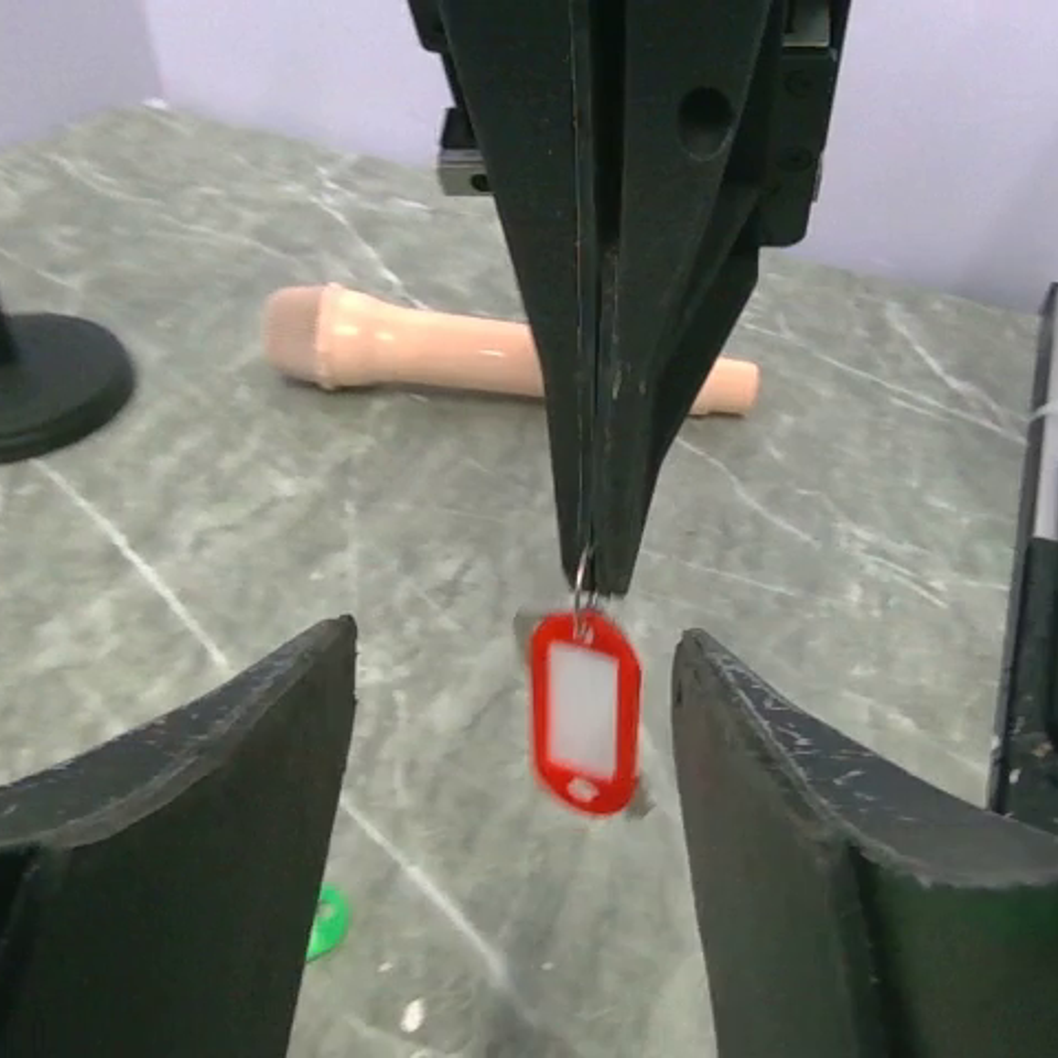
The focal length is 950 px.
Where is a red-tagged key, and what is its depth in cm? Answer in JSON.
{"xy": [585, 710], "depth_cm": 17.7}
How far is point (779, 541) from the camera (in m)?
0.401
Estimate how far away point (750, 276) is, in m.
0.193
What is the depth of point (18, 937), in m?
0.056
